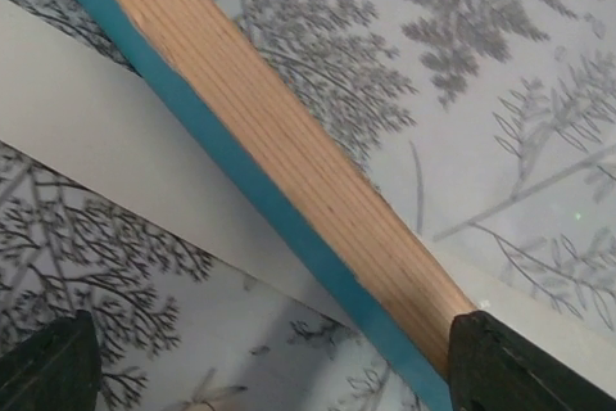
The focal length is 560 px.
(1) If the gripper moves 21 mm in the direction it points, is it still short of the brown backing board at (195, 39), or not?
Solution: Yes
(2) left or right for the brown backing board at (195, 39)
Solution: Left
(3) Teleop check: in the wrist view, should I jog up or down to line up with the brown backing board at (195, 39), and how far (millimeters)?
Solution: Up by 44 mm
